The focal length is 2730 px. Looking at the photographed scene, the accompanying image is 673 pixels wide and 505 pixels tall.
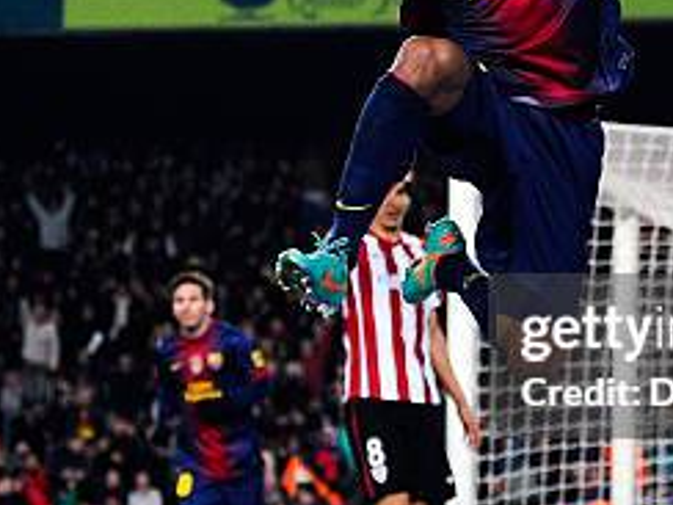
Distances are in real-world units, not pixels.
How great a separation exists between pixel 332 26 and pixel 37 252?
15.8ft

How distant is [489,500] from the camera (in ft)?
50.3

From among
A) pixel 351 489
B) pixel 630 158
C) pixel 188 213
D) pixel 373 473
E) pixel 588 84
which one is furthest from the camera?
pixel 188 213

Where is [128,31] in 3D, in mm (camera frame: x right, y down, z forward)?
(-2176, -2305, 28490)

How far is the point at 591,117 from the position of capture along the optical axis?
727cm

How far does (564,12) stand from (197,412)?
874 cm

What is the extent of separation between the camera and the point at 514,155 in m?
7.08

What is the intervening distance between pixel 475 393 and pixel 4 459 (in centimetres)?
1216

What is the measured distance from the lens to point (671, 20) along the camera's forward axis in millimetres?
26662

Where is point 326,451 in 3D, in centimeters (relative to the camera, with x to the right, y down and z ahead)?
(-9, 176, 2435)

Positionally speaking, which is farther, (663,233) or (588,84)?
(663,233)

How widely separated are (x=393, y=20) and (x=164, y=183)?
15.6ft

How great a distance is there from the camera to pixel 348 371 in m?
12.8

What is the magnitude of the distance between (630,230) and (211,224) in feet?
49.2

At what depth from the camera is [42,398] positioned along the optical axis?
27432mm

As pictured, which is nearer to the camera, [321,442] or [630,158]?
[630,158]

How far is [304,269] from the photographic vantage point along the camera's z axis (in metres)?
6.78

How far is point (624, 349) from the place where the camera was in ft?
49.3

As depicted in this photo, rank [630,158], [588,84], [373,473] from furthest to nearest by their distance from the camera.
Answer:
1. [630,158]
2. [373,473]
3. [588,84]

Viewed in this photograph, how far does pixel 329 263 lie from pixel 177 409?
908cm

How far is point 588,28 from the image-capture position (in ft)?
23.8

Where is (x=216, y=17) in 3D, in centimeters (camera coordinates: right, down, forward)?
(-123, -241, 2805)

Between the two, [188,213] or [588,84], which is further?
[188,213]
